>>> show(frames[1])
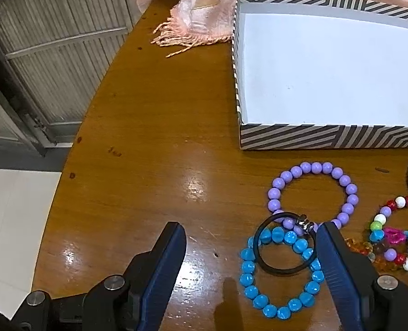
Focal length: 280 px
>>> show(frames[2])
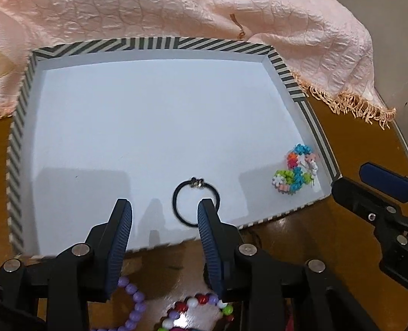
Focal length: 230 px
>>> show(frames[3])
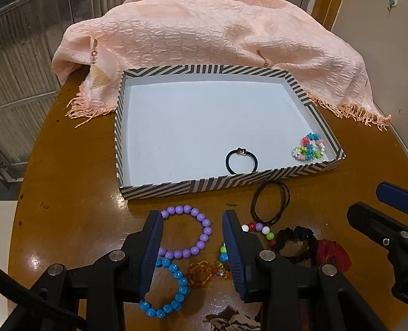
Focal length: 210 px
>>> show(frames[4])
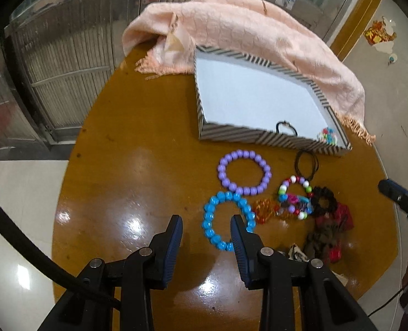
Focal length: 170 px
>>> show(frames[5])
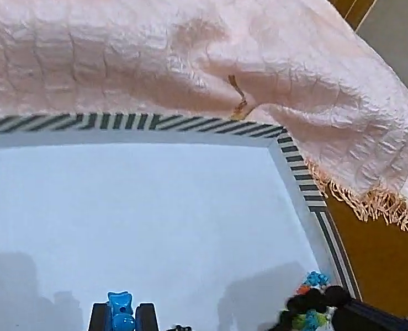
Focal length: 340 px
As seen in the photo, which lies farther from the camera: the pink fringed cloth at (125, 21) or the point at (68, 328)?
The pink fringed cloth at (125, 21)

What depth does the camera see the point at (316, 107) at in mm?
Approximately 378 millimetres

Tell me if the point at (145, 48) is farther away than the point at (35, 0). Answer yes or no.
Yes

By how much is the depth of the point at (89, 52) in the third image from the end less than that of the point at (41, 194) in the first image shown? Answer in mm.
950 millimetres

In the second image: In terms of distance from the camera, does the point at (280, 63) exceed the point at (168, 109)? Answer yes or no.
Yes

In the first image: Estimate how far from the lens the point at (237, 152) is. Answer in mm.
Approximately 241 millimetres

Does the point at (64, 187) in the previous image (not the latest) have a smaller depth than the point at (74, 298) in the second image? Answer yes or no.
No

